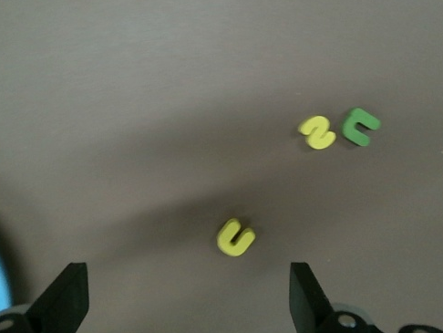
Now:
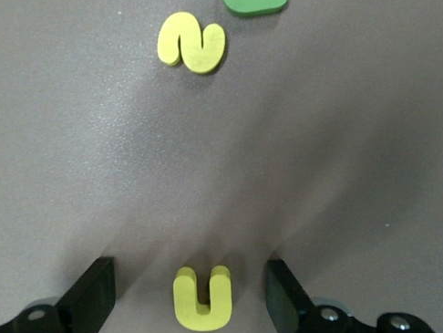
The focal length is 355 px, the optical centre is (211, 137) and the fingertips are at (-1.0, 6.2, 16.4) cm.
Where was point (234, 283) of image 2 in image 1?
[255, 239]
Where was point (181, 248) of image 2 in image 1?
[240, 210]
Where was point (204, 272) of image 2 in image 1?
[242, 226]
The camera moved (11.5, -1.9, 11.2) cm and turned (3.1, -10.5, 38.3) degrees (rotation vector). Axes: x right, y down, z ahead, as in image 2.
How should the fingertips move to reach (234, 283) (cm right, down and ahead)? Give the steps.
Match in image 1: (255, 239)
Lens distortion: small
With the camera's turn undone = (255, 239) rotated by (-3.1, 10.5, -38.3) degrees = (385, 190)
Parallax in x = 385 − 234 = 151 px
Pixels from centre = 385 − 211 = 174 px
Depth = (focal length × move right − pixels from centre × move ahead) ÷ parallax = (355 × 11.5 − 174 × 11.2) ÷ 151 = (4082.5 − 1948.8) ÷ 151 = 2133.7 ÷ 151 = 14.1 cm
Right of the camera = (x − centre x) × depth ÷ focal length = (234 − 211) × 14.1 ÷ 355 = 0.9 cm
Down from the camera = (y − centre y) × depth ÷ focal length = (283 − 137) × 14.1 ÷ 355 = 5.8 cm
From the fingertips = (right, down, depth) − fingertips = (0.9, 5.8, 14.1) − (-1.0, 6.2, 16.4) = (1.9, -0.4, -2.3) cm
Between the fingers? yes
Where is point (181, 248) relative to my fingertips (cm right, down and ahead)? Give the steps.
Match in image 1: (240, 210)
Lens distortion: small
With the camera's turn undone = (240, 210) rotated by (-3.1, 10.5, -38.3) degrees = (351, 175)
Parallax in x = 351 − 181 = 170 px
Pixels from centre = 351 − 211 = 140 px
Depth = (focal length × move right − pixels from centre × move ahead) ÷ parallax = (355 × 11.5 − 140 × 11.2) ÷ 170 = (4082.5 − 1568) ÷ 170 = 2514.5 ÷ 170 = 14.8 cm
Right of the camera = (x − centre x) × depth ÷ focal length = (181 − 211) × 14.8 ÷ 355 = -1.3 cm
Down from the camera = (y − centre y) × depth ÷ focal length = (248 − 137) × 14.8 ÷ 355 = 4.6 cm
From the fingertips = (right, down, depth) − fingertips = (-1.3, 4.6, 14.8) − (-1.0, 6.2, 16.4) = (-0.3, -1.6, -1.6) cm
Between the fingers? maybe
